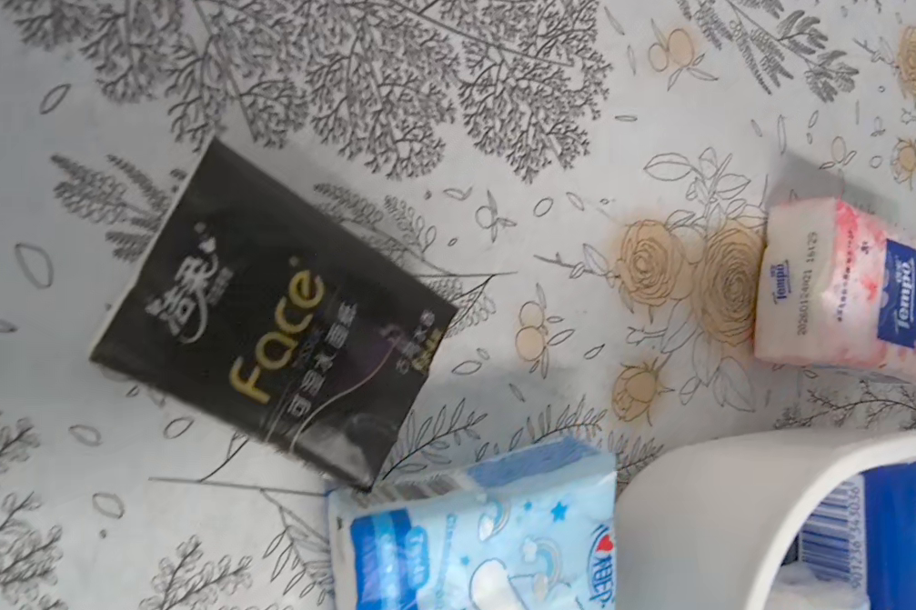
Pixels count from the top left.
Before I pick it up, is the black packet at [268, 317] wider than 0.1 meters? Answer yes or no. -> no
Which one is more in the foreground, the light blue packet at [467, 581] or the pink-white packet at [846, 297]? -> That would be the light blue packet.
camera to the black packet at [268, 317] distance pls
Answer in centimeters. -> The camera is 12.2 centimeters from the black packet at [268, 317].
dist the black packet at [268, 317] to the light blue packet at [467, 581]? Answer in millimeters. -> Around 72 millimeters, point to point.
